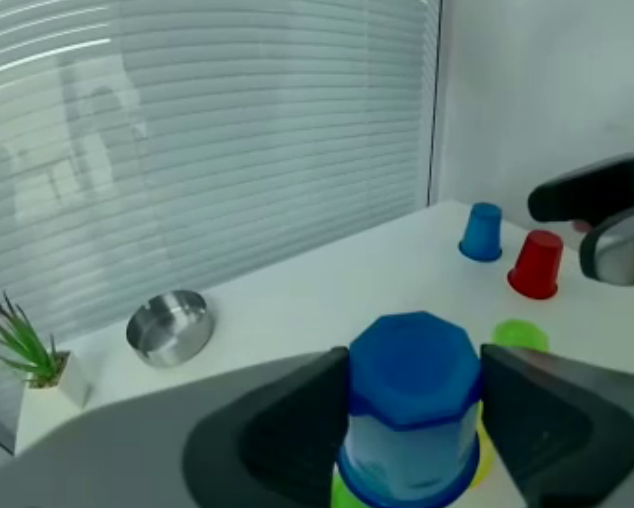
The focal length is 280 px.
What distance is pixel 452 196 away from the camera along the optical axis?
585 mm

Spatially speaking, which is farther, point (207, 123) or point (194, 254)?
point (194, 254)

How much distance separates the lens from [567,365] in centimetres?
5.7

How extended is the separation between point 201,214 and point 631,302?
0.646 metres

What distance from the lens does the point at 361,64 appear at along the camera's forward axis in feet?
1.385

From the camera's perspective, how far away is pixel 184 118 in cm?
36.5

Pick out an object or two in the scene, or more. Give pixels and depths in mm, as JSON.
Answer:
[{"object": "blue cup", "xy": [409, 386], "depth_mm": 85}]

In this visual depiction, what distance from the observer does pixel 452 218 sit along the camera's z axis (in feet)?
1.629

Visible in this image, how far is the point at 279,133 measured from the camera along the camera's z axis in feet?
1.417

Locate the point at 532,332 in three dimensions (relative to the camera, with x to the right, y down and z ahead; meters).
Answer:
(0.160, 0.068, 0.173)

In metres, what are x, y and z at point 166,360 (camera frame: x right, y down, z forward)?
(-0.169, 0.117, 0.311)

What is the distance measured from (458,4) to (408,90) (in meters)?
0.212

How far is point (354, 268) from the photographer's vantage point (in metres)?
0.419

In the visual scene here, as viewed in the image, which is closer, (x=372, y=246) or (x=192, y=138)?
(x=192, y=138)

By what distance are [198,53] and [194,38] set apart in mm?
20

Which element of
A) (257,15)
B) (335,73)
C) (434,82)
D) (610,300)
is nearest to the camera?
(610,300)

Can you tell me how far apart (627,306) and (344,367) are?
41.7 cm

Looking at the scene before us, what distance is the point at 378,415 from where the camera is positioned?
0.273ft
